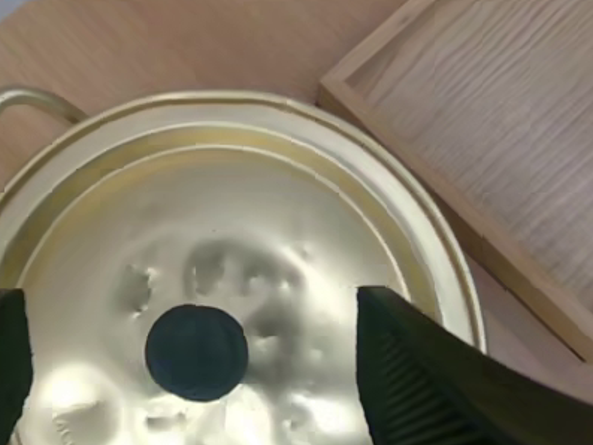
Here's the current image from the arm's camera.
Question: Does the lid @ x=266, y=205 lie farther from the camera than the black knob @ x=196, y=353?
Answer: Yes.

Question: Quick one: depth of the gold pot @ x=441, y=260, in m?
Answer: 0.186m.

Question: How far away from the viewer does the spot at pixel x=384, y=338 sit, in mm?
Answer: 104mm.

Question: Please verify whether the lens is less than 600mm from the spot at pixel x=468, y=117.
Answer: Yes.

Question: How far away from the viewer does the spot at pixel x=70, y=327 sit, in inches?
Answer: 7.2in.

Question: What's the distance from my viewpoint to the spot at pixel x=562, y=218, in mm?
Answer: 253mm.

